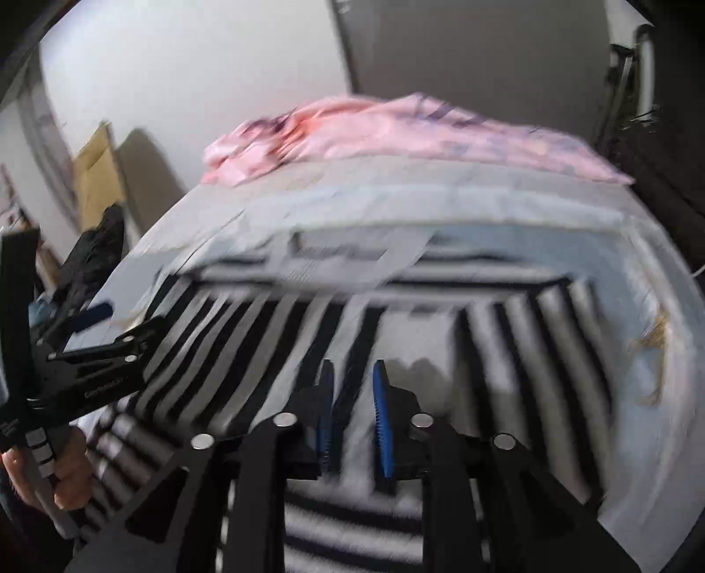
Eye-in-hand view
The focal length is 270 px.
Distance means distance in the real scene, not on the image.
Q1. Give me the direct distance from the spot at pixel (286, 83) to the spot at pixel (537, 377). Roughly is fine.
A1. ~84 cm

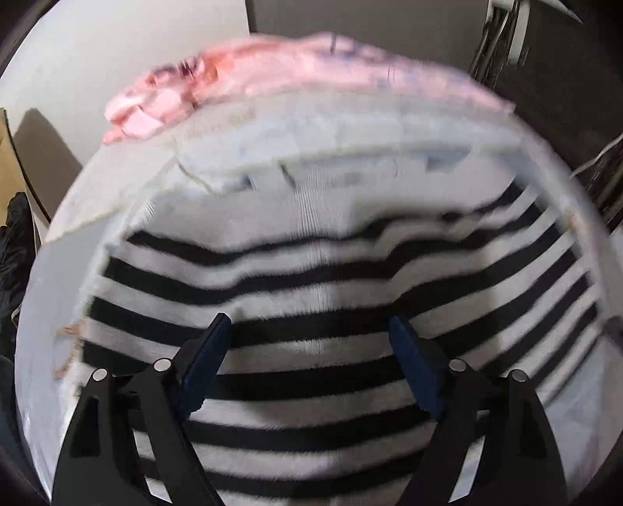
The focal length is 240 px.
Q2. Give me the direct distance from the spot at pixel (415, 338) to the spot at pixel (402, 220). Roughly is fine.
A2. ~9 cm

